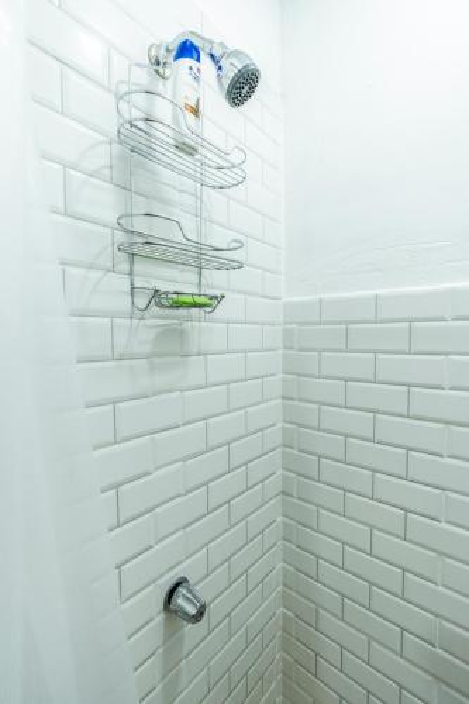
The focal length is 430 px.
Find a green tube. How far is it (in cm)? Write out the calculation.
Position in the image: (192, 302)
Edge pixels: (171, 300), (213, 302)
Size in the image = √((213 - 171)² + (302 - 300)²) = 42 px
True size ≈ 8.3 cm
Depth = focal length · true size / size in the image = 430 · 8.3 / 42 = 85.0 cm
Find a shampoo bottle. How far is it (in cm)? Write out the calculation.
Position in the image: (186, 95)
Edge pixels: (186, 40), (188, 152)
Size in the image = √((188 - 186)² + (152 - 40)²) = 112 px
True size ≈ 21.6 cm
Depth = focal length · true size / size in the image = 430 · 21.6 / 112 = 82.9 cm
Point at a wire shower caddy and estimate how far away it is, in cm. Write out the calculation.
Position in the image: (185, 162)
Edge pixels: (151, 66), (190, 306)
Size in the image = √((190 - 151)² + (306 - 66)²) = 243 px
True size ≈ 49.0 cm
Depth = focal length · true size / size in the image = 430 · 49.0 / 243 = 86.7 cm
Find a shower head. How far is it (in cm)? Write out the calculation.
Position in the image: (224, 62)
Edge pixels: (152, 44), (258, 82)
Size in the image = √((258 - 152)² + (82 - 44)²) = 113 px
True size ≈ 22.4 cm
Depth = focal length · true size / size in the image = 430 · 22.4 / 113 = 85.2 cm
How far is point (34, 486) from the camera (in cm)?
57.1
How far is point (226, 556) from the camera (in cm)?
108.8
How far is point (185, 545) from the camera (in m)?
0.97
